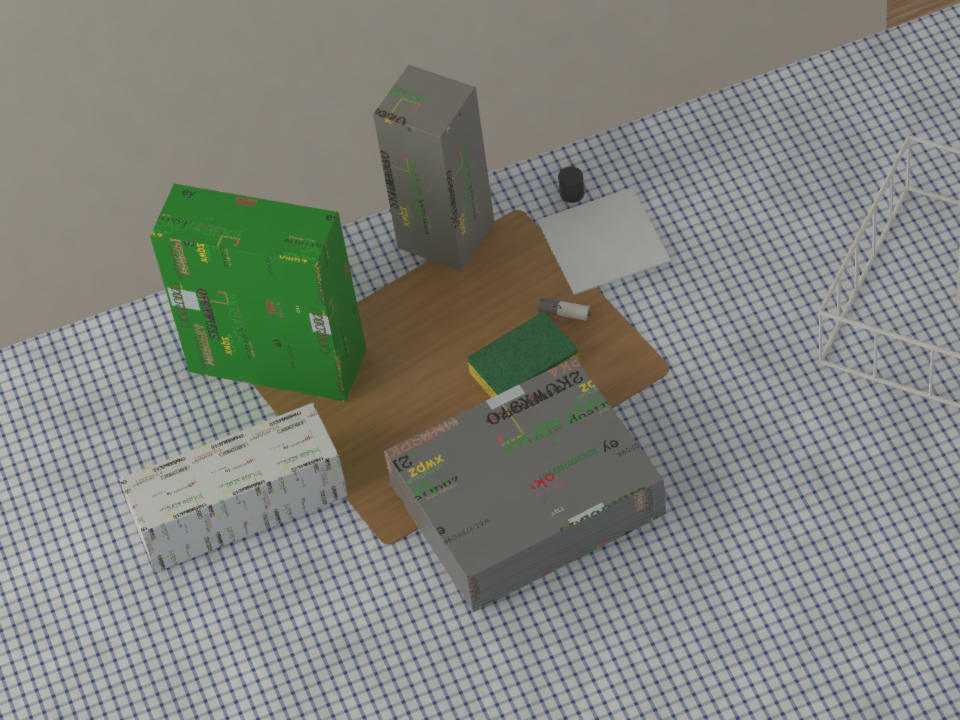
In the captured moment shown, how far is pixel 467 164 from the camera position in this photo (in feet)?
9.288

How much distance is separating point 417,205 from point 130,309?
309mm

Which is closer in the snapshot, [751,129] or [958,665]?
[958,665]

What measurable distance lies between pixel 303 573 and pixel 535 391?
0.272 meters

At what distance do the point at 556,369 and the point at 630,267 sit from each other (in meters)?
0.184

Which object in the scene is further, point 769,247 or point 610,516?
point 769,247

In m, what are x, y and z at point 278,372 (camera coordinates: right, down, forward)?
(-0.192, 0.012, 2.821)

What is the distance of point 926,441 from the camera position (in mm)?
2743

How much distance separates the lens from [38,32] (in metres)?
3.098

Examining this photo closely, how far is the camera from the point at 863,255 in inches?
113.40

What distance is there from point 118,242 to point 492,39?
48.6 cm

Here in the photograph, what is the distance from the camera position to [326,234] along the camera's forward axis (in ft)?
8.797

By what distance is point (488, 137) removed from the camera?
3.489 m

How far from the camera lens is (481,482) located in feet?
8.821

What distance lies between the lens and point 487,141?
3.494 m

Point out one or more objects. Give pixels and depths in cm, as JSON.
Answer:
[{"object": "box", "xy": [234, 487], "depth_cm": 269.8}]

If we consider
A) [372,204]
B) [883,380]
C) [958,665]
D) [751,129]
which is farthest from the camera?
[372,204]

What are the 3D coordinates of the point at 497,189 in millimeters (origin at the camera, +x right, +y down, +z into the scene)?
(18, -171, 2974)
